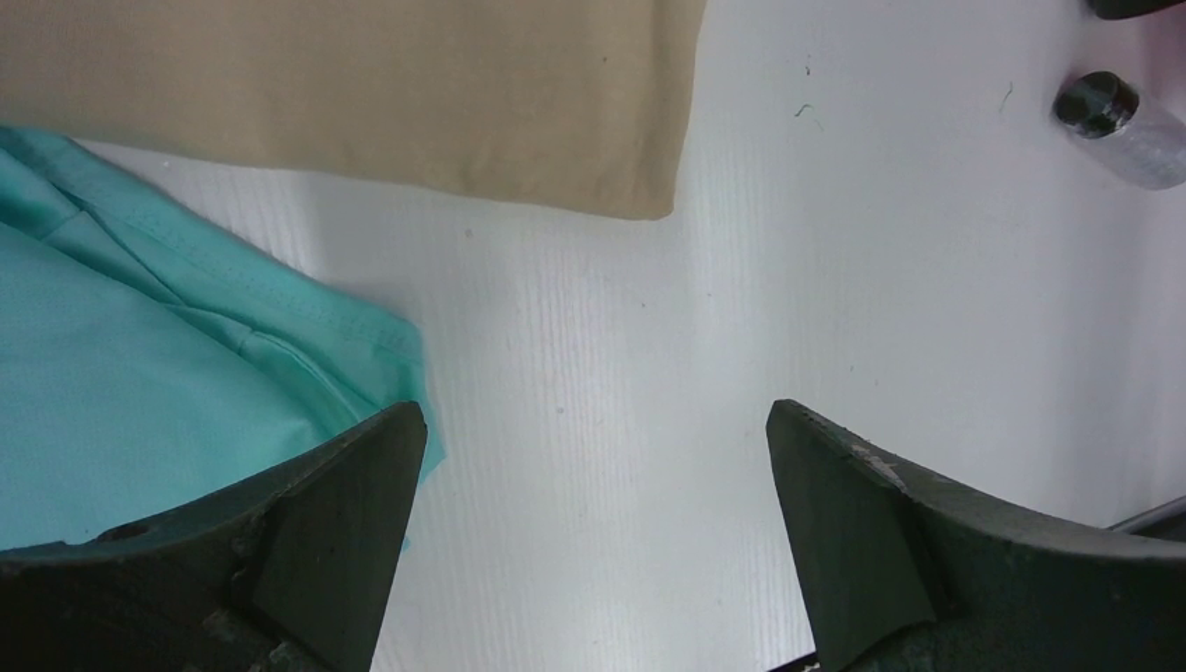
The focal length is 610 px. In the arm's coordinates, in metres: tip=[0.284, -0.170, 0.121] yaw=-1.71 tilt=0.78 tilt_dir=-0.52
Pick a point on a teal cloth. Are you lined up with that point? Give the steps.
Teal cloth: pixel (140, 406)
Going straight down, the gripper lands at: (504, 341)
Error right in the picture ≈ -0.123 m
Error up in the picture ≈ -0.010 m
Picture right, in the arm's axes = (cos(yaw), sin(yaw)) = (cos(-1.71), sin(-1.71)) = (-0.139, -0.990)
Picture up, in the arm's axes = (-sin(yaw), cos(yaw)) = (0.990, -0.139)
Move = error right · picture right + error up · picture up = -0.123 · (-0.139, -0.990) + (-0.010) · (0.990, -0.139) = (0.007, 0.123) m
New position = tip + move = (0.284, -0.170) + (0.007, 0.123) = (0.291, -0.047) m
Distance to move = √(0.007² + 0.123²) = 0.123 m
Lined up (within 0.02 m)? 0.123 ≥ 0.02, so no
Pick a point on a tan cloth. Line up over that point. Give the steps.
Tan cloth: pixel (392, 84)
Going straight down, the gripper lands at: (504, 341)
Error right in the picture ≈ -0.039 m
Error up in the picture ≈ 0.094 m
Picture right, in the arm's axes = (cos(yaw), sin(yaw)) = (cos(-1.71), sin(-1.71)) = (-0.139, -0.990)
Picture up, in the arm's axes = (-sin(yaw), cos(yaw)) = (0.990, -0.139)
Move = error right · picture right + error up · picture up = -0.039 · (-0.139, -0.990) + 0.094 · (0.990, -0.139) = (0.098, 0.026) m
New position = tip + move = (0.284, -0.170) + (0.098, 0.026) = (0.382, -0.144) m
Distance to move = √(0.098² + 0.026²) = 0.101 m
Lined up already (within 0.02 m)? 0.101 ≥ 0.02, so no
